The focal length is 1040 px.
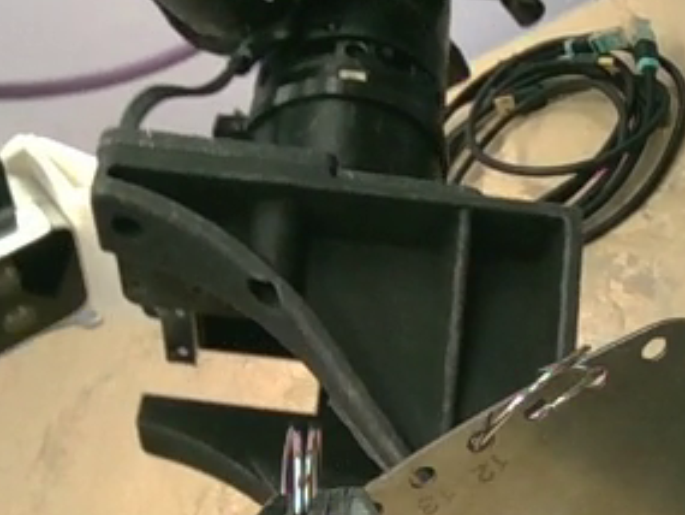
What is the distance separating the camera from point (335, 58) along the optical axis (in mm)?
273

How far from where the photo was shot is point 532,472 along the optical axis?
0.16 m

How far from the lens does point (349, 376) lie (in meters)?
0.20

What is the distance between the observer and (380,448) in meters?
0.20

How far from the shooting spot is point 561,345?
202 mm

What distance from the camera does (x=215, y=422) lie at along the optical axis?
284 mm

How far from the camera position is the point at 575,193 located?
0.58m

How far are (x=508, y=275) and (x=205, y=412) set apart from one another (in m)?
0.11

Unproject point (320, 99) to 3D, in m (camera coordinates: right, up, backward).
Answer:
(-0.005, 0.040, -0.268)

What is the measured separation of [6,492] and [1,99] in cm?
32.9

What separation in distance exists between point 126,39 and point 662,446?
72.6 cm

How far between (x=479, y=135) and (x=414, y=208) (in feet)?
1.57

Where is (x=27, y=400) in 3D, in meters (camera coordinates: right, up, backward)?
(-0.245, -0.113, -0.806)

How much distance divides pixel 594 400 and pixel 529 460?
1.4 cm

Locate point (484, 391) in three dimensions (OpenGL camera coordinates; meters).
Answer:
(0.029, -0.027, -0.205)

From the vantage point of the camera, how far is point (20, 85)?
86.0 centimetres

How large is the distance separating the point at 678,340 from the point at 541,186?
46.5cm

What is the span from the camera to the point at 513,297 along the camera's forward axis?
21.2cm
